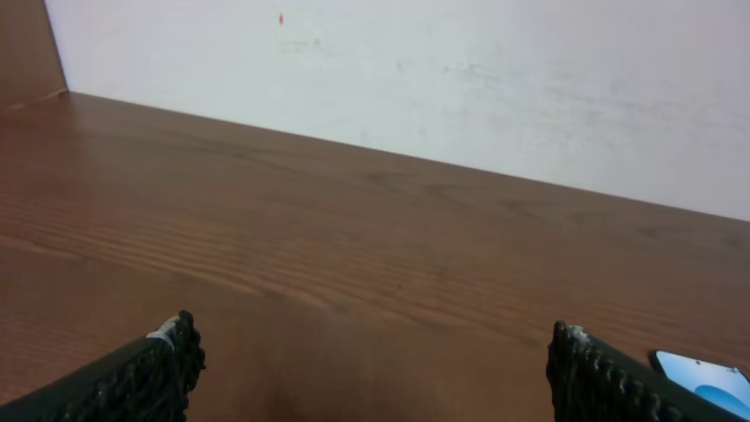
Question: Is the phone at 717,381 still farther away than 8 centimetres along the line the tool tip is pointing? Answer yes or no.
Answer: yes

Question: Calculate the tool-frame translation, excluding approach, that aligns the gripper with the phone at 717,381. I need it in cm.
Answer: 27.7 right and 18.8 down

